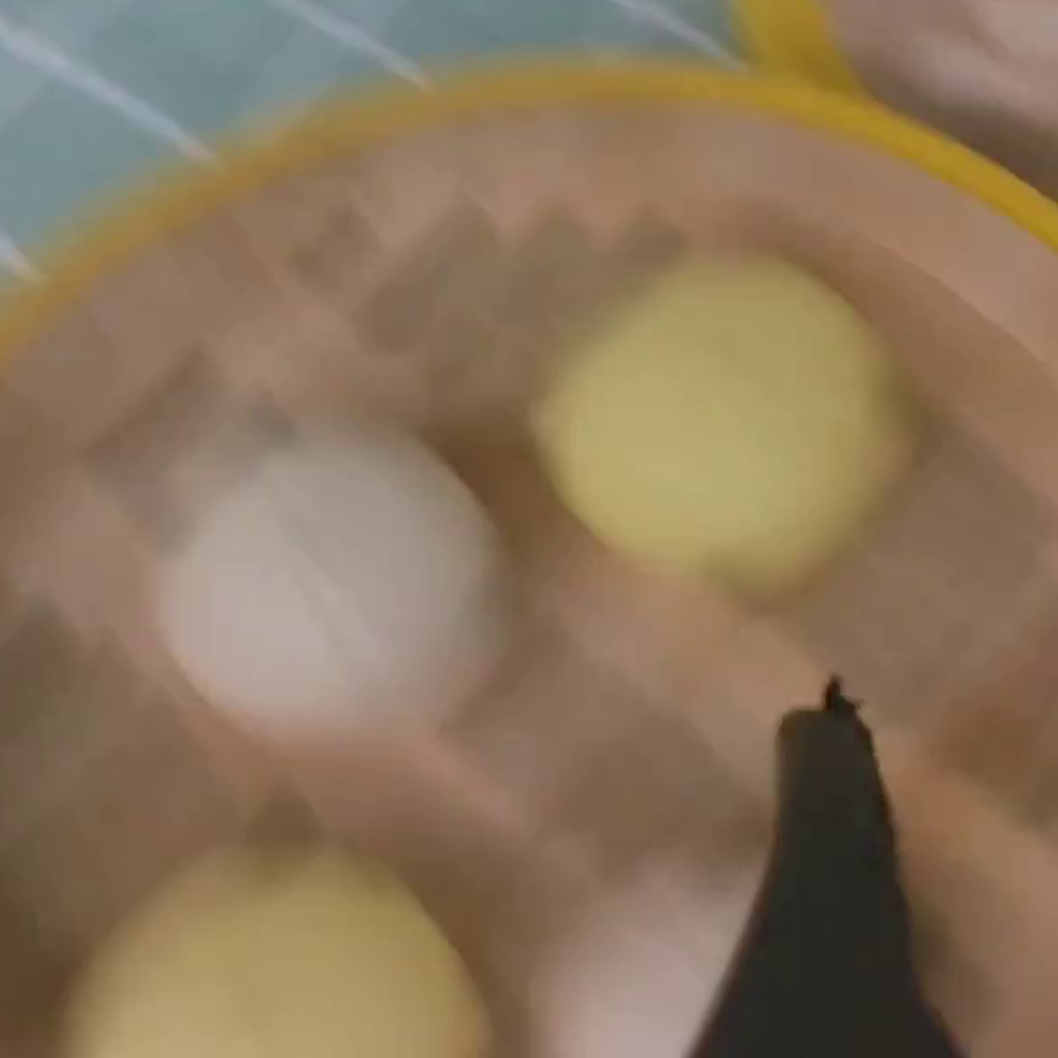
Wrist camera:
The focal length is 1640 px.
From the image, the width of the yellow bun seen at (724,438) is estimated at two inches.
